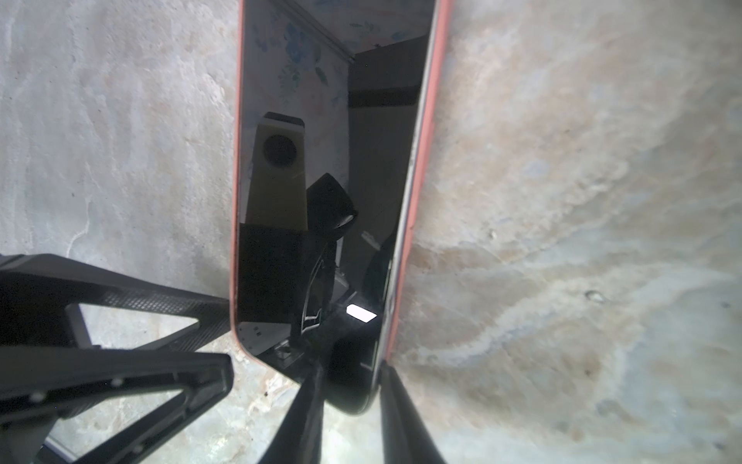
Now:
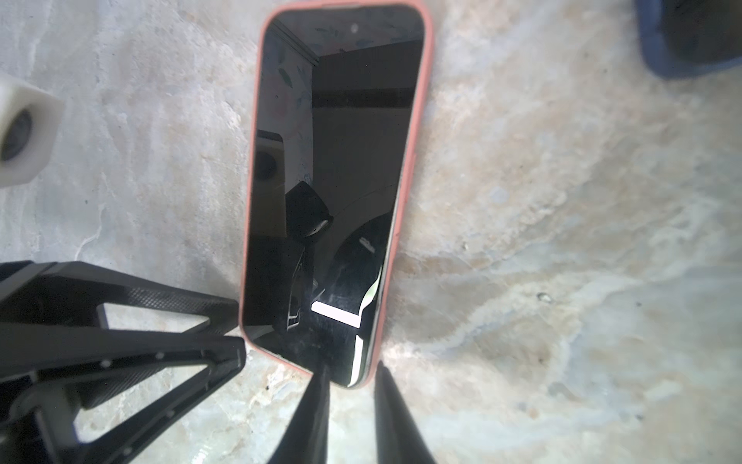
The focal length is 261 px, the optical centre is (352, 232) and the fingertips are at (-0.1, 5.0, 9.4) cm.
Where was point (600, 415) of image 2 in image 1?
[665, 441]
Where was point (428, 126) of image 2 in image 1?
[445, 86]
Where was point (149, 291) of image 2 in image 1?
[125, 290]
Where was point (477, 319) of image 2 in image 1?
[507, 322]
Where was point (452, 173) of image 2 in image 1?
[476, 143]
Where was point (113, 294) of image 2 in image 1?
[91, 293]
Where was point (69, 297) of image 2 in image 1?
[33, 296]
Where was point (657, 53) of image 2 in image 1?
out of view
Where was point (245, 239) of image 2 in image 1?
[235, 230]
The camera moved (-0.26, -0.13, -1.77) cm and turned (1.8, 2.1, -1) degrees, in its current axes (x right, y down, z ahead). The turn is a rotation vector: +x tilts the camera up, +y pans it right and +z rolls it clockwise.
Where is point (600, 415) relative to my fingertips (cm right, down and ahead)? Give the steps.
Same point in image 1: (665, 441)
Lens distortion: small
Corrected for the turn = (665, 441) rotated by (-1.8, -2.1, 1) degrees = (647, 451)
Disparity in x = 647 - 600 = 47 px
Pixels from centre = 647 - 352 = 295 px
Depth = (focal length * move right - pixels from centre * move ahead) / disparity = (261 * (-0.26) - 295 * (-1.77)) / 47 = (-67.86 - (-522.15)) / 47 = 454.29 / 47 = 9.7 cm
Right of the camera ≈ 9.3 cm
Down from the camera ≈ 6.4 cm
From the fingertips = (right, down, depth) - fingertips = (9.3, 6.4, 9.7) - (-0.1, 5.0, 9.4) = (9.4, 1.4, 0.3) cm
Would the fingertips close on that exact spot? no
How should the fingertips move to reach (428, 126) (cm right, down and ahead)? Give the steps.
Same point in image 1: (445, 86)
Lens distortion: small
Corrected for the turn = (445, 86) rotated by (-1.8, -2.1, 1) degrees = (435, 100)
Disparity in y = 100 - 126 = -26 px
Pixels from centre = 100 - 232 = -132 px
Depth = (focal length * move down - pixels from centre * move ahead) / disparity = (261 * (-0.13) - (-132) * (-1.77)) / (-26) = (-33.93 - 233.64) / (-26) = -267.57 / (-26) = 10.3 cm
Right of the camera ≈ 3.0 cm
Down from the camera ≈ -3.9 cm
From the fingertips = (right, down, depth) - fingertips = (3.0, -3.9, 10.3) - (-0.1, 5.0, 9.4) = (3.1, -8.9, 0.9) cm
Would the fingertips close on that exact spot? no
